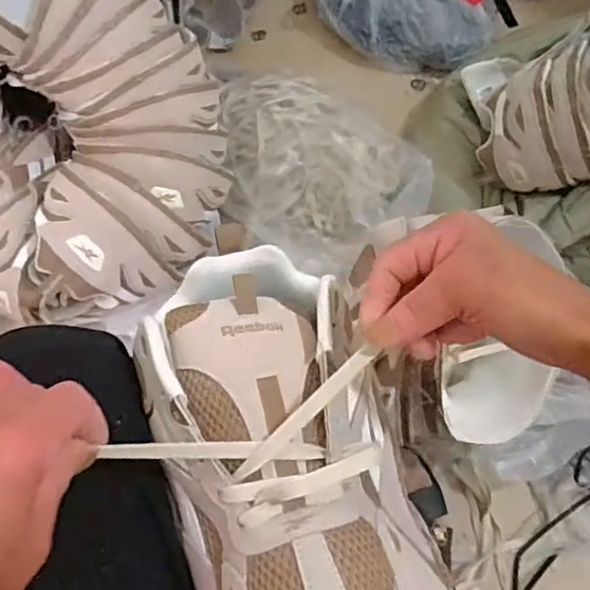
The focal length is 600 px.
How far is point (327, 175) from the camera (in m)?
0.73
